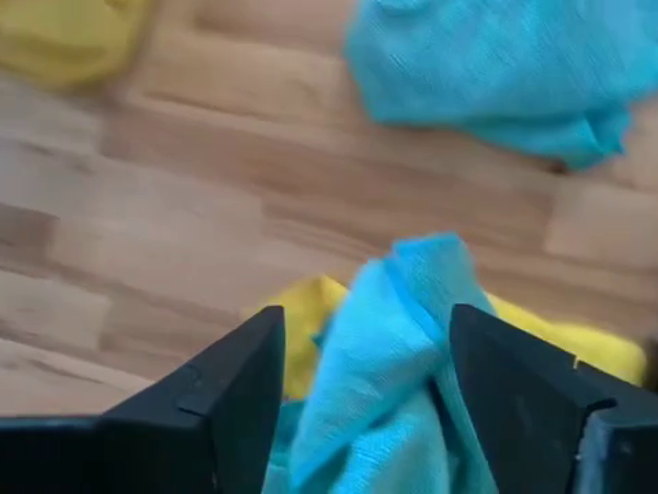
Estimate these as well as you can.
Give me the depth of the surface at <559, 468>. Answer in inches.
Roughly 2.5 inches.
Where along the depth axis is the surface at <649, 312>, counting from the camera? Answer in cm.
Roughly 25.3 centimetres.
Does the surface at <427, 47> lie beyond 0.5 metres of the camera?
No.
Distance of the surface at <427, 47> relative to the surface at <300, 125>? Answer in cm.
Roughly 8.7 centimetres.
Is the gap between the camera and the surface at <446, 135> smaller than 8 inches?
No.
